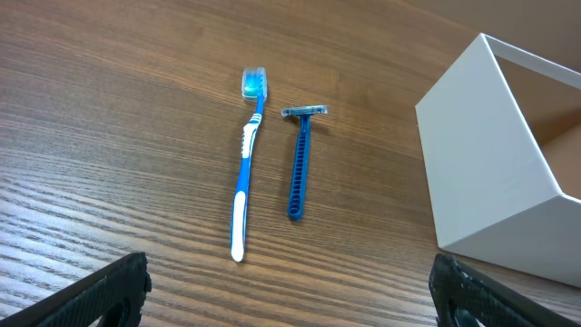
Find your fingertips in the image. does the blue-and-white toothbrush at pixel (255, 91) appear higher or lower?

Higher

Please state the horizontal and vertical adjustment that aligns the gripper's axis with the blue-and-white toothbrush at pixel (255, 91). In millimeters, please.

34 millimetres left, 11 millimetres up

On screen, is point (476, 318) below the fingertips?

Yes

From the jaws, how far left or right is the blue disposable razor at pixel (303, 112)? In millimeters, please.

12 millimetres right

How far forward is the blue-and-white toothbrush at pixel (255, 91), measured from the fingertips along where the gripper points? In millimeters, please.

Roughly 213 millimetres

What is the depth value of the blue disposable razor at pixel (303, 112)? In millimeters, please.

Roughly 279 millimetres

